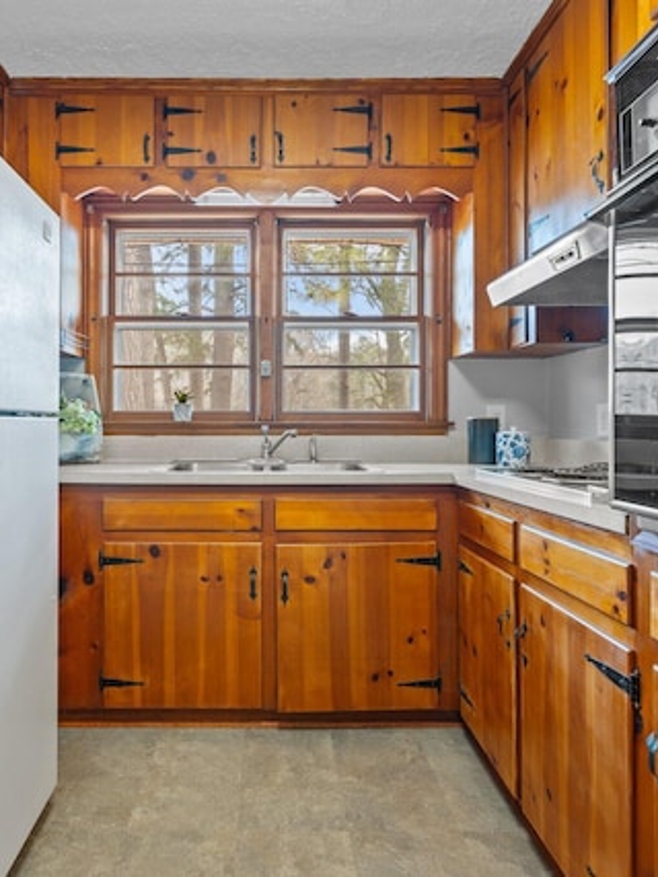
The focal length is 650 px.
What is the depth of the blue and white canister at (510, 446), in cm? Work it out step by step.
Edges: (512, 427), (512, 469)
Physical size ≈ 16.2 cm
Apparent size = 469 - 427 = 42 px
Depth = focal length × physical size / apparent size = 650 × 16.2 / 42 = 250.7 cm
